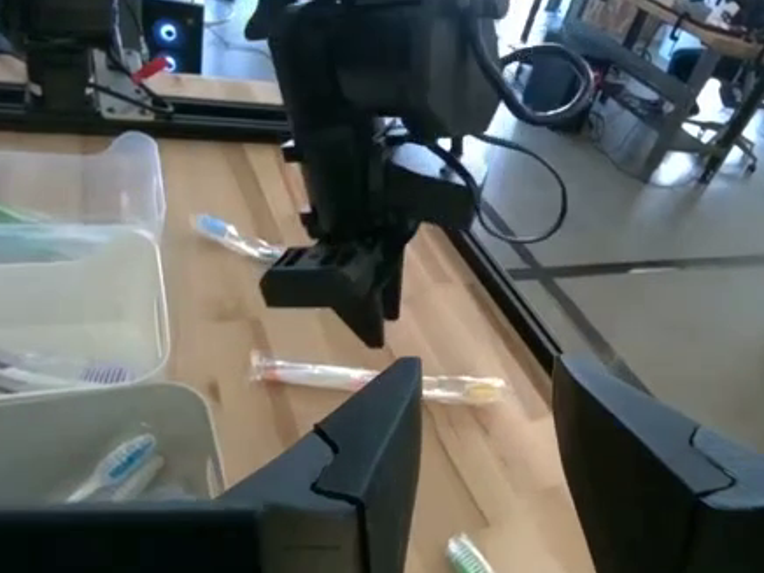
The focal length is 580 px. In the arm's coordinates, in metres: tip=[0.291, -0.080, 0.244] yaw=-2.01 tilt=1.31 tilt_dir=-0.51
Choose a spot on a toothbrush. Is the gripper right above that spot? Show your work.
Toothbrush: at (326, 375)
Spot straight below the gripper: below the picture
Offset right in the picture ≈ -0.044 m
Offset up in the picture ≈ 0.235 m
Picture right, in the arm's axes = (cos(yaw), sin(yaw)) = (cos(-2.01), sin(-2.01)) = (-0.425, -0.905)
Picture up, in the arm's axes = (-sin(yaw), cos(yaw)) = (0.905, -0.425)
Move = offset right × picture right + offset up × picture up = -0.044 × (-0.425, -0.905) + 0.235 × (0.905, -0.425) = (0.231, -0.060) m
Goal = tip + move = (0.291, -0.080) + (0.231, -0.060) = (0.522, -0.140) m
Length of the move = √(0.231² + (-0.060)²) = 0.239 m
Lined up (within 0.02 m)? 0.239 ≥ 0.02, so no
